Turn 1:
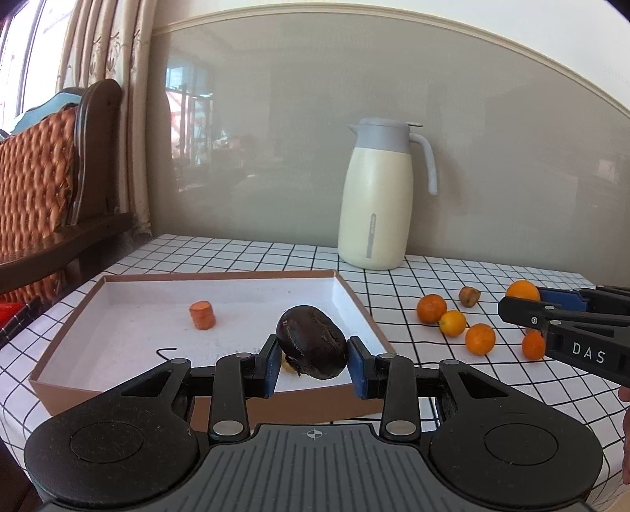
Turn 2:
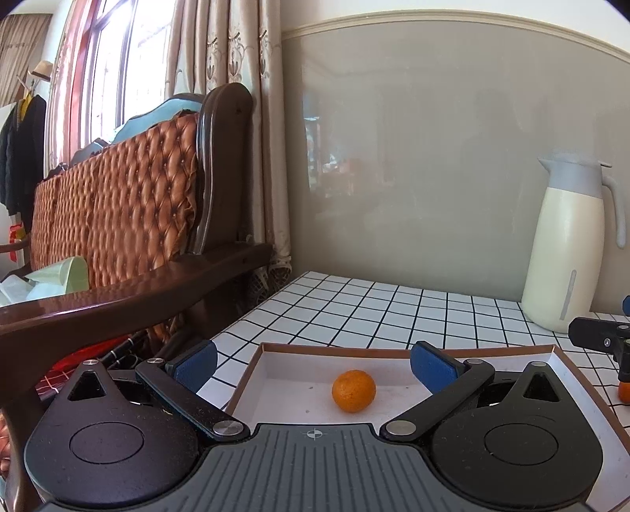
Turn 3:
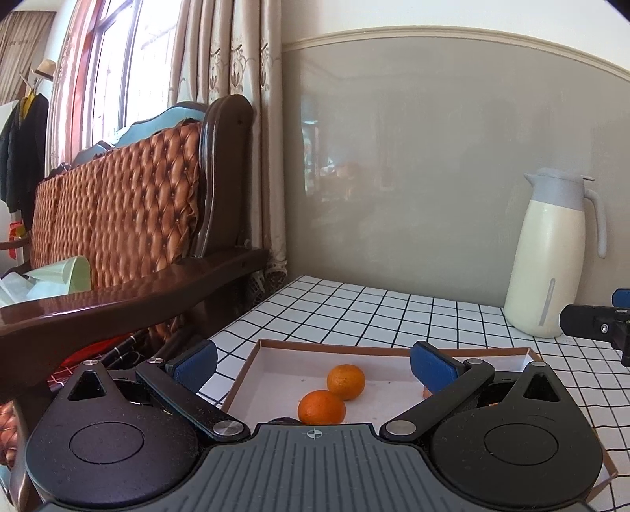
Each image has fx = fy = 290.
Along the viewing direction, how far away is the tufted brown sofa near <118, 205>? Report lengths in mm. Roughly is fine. 627
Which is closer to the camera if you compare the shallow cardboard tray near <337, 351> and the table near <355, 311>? shallow cardboard tray
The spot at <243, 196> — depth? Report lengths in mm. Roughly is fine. 626
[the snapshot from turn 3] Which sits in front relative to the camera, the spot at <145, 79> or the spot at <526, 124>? spot at <526, 124>
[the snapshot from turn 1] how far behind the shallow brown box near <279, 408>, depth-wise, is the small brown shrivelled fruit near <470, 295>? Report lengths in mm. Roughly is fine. 206
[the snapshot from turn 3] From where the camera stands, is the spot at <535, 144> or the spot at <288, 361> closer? spot at <288, 361>
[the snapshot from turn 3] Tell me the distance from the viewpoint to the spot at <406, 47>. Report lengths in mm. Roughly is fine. 451
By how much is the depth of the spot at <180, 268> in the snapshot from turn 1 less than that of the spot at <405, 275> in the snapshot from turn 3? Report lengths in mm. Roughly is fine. 115
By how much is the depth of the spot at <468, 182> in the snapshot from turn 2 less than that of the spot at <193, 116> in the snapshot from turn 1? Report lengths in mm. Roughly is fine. 108
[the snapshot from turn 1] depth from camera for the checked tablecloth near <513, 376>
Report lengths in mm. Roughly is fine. 270
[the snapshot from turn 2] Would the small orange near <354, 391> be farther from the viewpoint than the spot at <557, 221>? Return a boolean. False
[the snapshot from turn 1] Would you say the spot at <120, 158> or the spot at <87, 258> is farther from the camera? spot at <120, 158>
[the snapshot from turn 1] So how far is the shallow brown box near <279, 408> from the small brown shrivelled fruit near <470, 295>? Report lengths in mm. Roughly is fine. 341
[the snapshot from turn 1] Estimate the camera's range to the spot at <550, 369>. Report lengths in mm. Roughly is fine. 272
